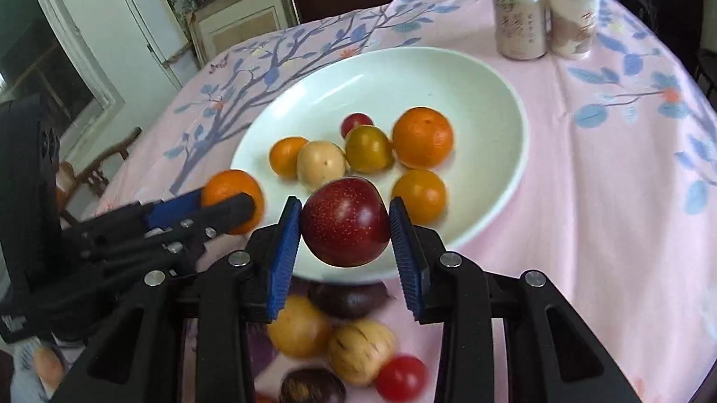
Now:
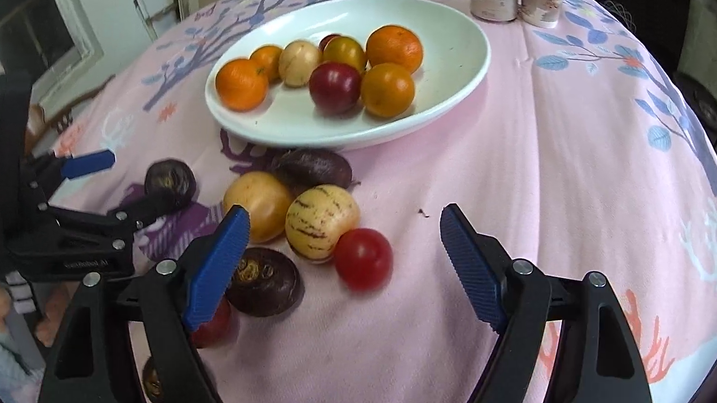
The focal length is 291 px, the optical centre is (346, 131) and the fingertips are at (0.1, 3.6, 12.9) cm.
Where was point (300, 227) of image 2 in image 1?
[342, 365]
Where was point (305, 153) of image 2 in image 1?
[337, 288]
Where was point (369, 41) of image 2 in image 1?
[392, 132]
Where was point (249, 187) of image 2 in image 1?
[289, 319]
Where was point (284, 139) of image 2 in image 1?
[314, 274]
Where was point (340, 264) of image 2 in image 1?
[380, 386]
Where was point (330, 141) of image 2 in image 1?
[359, 280]
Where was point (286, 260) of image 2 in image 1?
[331, 378]
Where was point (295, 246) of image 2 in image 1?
[338, 373]
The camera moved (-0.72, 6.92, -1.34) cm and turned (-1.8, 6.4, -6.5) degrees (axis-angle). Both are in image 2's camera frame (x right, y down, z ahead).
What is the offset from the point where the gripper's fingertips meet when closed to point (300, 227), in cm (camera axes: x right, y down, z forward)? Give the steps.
In image 1: (342, 365)
Lens distortion: too large to triangulate
Estimated depth ≈ 12.6 cm
Right of the camera ≈ -2.1 cm
Down from the camera ≈ 4.4 cm
Offset = (right, down, depth) − fingertips = (-2.1, 4.4, 12.6) − (0.1, 3.6, 12.9) = (-2.2, 0.8, -0.3) cm
Between the fingers? maybe
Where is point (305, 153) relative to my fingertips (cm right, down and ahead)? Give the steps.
In image 1: (337, 288)
Lens distortion: too large to triangulate
Estimated depth ≈ 15.6 cm
Right of the camera = (x − centre x) × depth ÷ focal length = (305 − 346) × 15.6 ÷ 291 = -2.2 cm
Down from the camera = (y − centre y) × depth ÷ focal length = (153 − 131) × 15.6 ÷ 291 = 1.2 cm
Offset = (right, down, depth) − fingertips = (-2.2, 1.2, 15.6) − (0.1, 3.6, 12.9) = (-2.3, -2.4, 2.7) cm
Between the fingers? no
